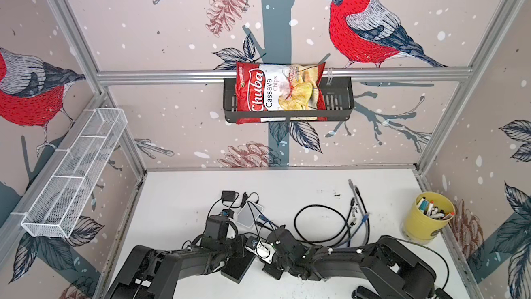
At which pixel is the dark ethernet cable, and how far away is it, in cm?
(357, 188), 117.6 cm
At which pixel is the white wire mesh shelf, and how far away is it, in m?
(69, 186), 0.771 m
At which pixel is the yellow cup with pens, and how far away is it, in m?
(430, 212), 0.939 m
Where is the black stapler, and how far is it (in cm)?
(366, 296), 85.6 cm
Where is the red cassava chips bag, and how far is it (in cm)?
(265, 93), 91.3 cm
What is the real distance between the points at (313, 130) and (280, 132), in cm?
13.3
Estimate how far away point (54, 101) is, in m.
0.805
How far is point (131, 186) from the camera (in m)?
1.247
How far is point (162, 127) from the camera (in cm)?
113.6
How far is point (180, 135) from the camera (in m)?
1.168
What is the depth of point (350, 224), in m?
1.053
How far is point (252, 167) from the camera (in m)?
1.290
